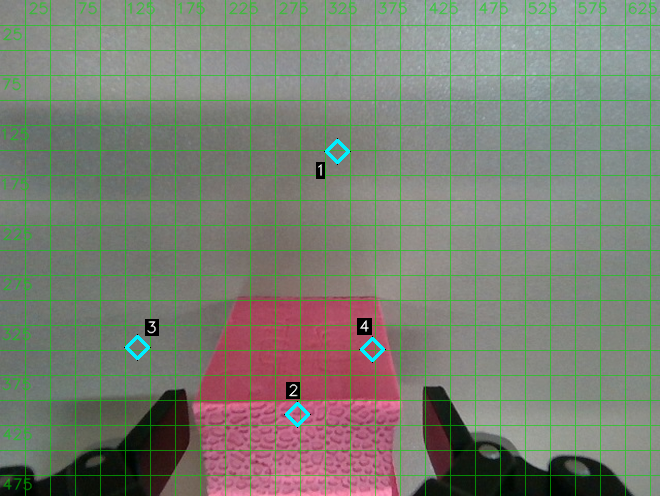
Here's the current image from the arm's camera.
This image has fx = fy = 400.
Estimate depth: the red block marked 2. 112 millimeters.
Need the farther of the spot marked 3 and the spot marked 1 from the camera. The spot marked 3.
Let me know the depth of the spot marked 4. 133 millimeters.
